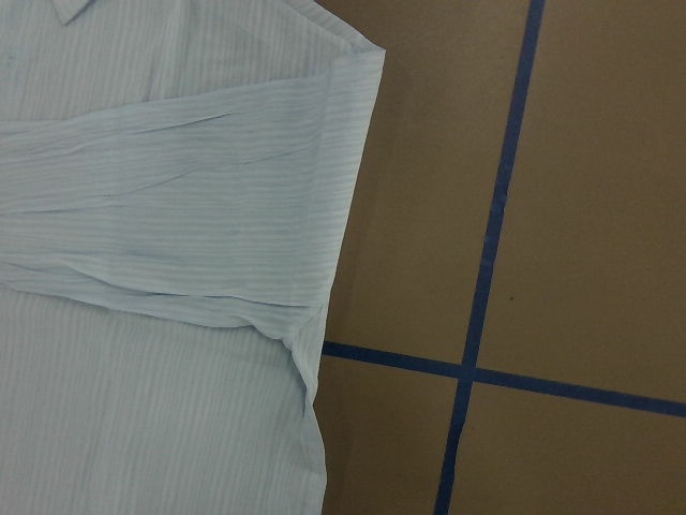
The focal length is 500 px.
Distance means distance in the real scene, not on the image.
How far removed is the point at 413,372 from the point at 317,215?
128 mm

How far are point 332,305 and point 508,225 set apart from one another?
134 mm

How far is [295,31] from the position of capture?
344mm

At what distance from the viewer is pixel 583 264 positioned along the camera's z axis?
342mm

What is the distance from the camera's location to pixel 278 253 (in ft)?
1.119

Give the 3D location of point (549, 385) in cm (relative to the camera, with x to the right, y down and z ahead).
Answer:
(14.2, 9.0, 34.4)

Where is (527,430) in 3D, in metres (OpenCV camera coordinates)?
(0.128, 0.121, 0.344)

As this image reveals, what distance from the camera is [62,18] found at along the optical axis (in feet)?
1.144

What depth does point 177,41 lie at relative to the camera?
347 mm

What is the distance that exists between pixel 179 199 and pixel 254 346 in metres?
0.116

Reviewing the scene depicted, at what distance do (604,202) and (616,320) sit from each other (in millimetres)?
82

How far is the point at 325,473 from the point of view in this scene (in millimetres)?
343

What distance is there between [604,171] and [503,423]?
0.188 m

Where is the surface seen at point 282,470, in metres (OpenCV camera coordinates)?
(-0.043, 0.150, 0.347)

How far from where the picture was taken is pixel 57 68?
0.350m

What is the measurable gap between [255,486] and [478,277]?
215 mm

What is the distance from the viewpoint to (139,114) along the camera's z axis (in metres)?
0.347

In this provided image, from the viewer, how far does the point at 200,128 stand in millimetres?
347
